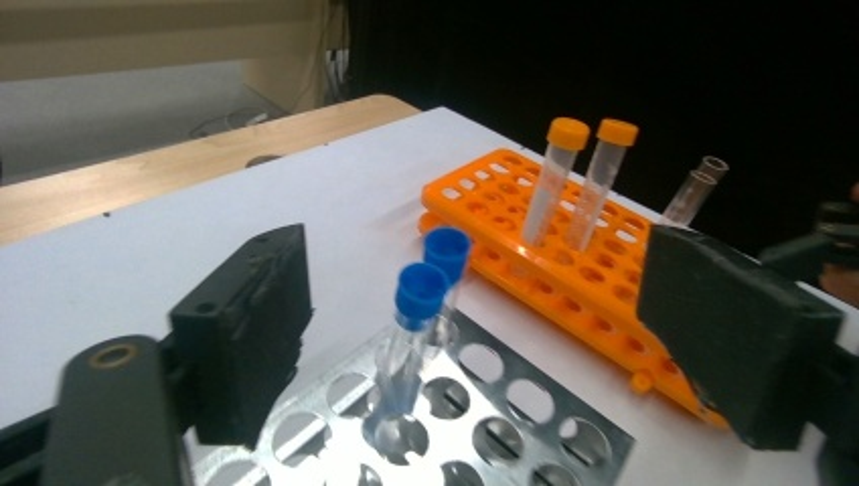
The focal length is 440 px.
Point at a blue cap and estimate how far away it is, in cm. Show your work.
Position in the image: (446, 244)
Edge pixels: (426, 247), (467, 260)
Span in pixels = √((467 − 426)² + (260 − 247)²) = 43 px
True span ≈ 1.4 cm
Distance from the camera = focal length × true span ÷ span in pixels = 440 × 1.4 ÷ 43 = 14.3 cm
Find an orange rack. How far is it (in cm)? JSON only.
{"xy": [576, 286], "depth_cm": 26.9}
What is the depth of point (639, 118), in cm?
100.1
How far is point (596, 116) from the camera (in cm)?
106.3
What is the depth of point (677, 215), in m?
0.278
